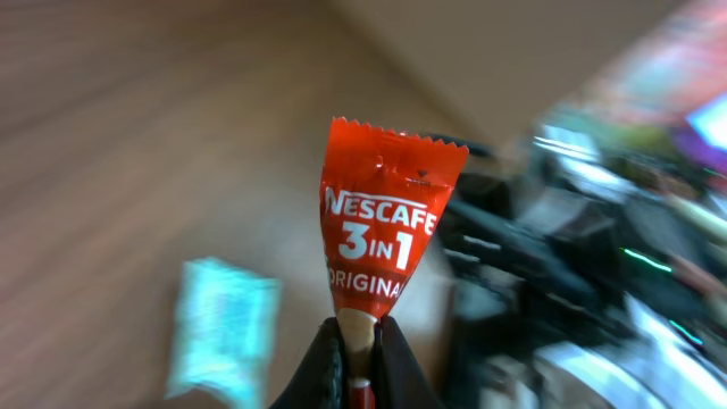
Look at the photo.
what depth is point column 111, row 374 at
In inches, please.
10.9
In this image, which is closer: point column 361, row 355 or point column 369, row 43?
point column 361, row 355
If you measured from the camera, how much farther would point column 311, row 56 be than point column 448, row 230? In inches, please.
11.6
